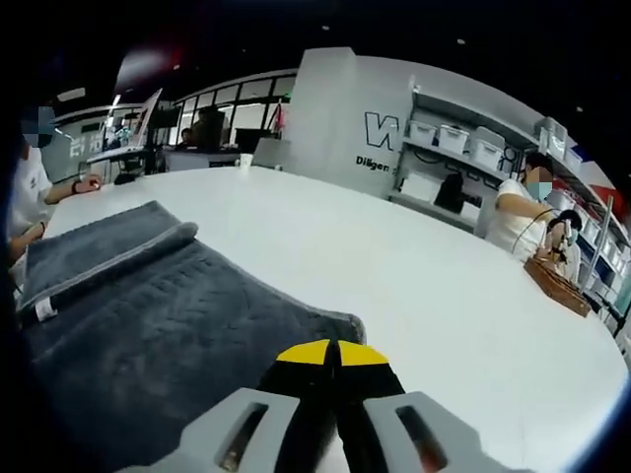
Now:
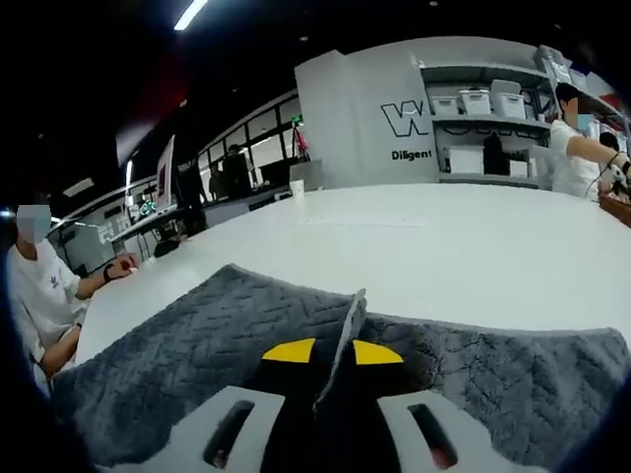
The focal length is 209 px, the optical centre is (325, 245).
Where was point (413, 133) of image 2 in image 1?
[384, 146]
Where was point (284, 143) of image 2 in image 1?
[267, 114]
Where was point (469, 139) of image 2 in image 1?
[435, 170]
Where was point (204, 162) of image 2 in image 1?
[190, 106]
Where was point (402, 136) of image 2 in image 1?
[373, 145]
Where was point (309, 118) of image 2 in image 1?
[296, 101]
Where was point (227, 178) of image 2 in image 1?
[201, 130]
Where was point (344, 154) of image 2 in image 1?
[313, 143]
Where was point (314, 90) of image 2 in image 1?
[313, 76]
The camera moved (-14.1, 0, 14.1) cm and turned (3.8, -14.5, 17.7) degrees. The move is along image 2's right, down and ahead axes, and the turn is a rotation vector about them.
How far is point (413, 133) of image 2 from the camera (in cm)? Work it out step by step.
Same point in image 1: (384, 146)
Lens distortion: too large to triangulate
Depth by eye ≈ 214.5 cm
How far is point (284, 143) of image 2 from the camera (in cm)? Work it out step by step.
Same point in image 1: (267, 114)
Lens distortion: too large to triangulate
Depth by eye ≈ 362.0 cm
